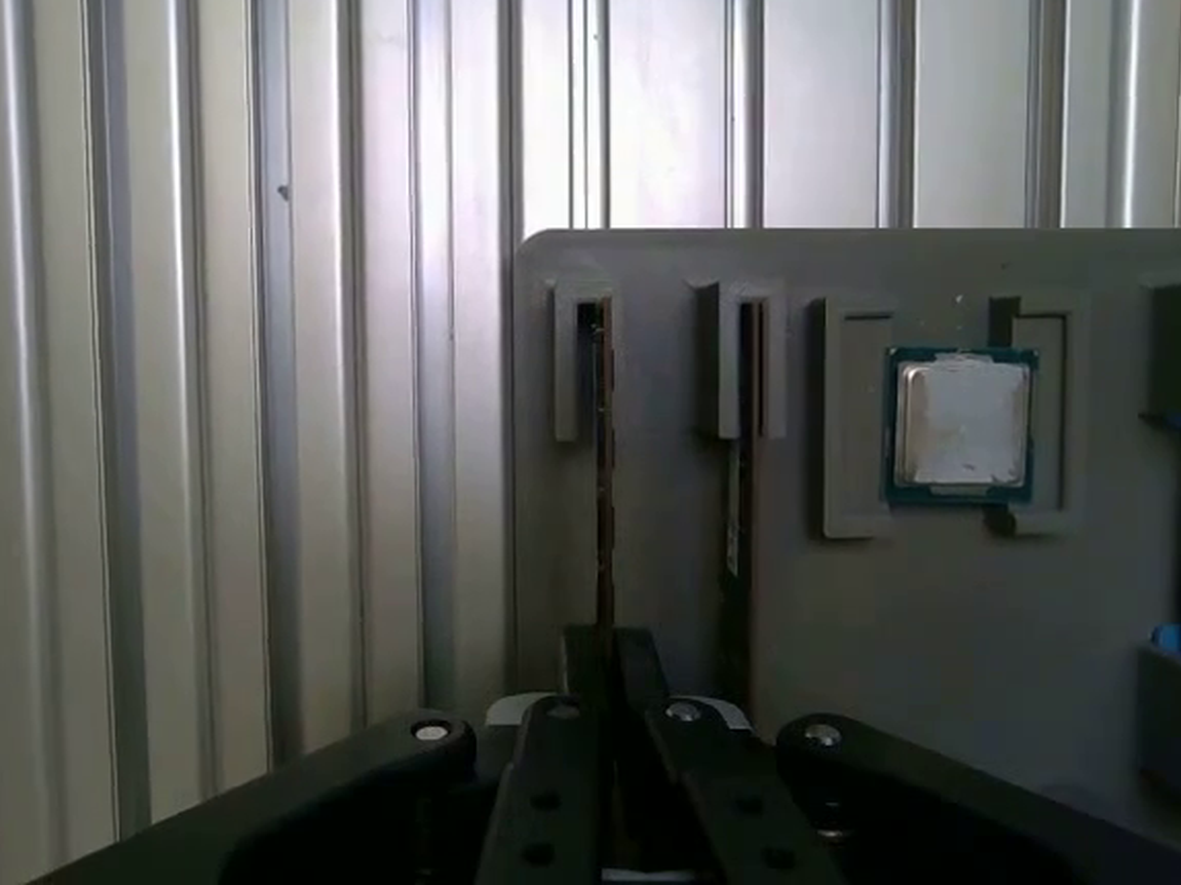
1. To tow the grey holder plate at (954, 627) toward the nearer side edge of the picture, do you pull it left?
No
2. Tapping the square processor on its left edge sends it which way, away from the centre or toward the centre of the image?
Away from the centre
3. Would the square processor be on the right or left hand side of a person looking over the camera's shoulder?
Right
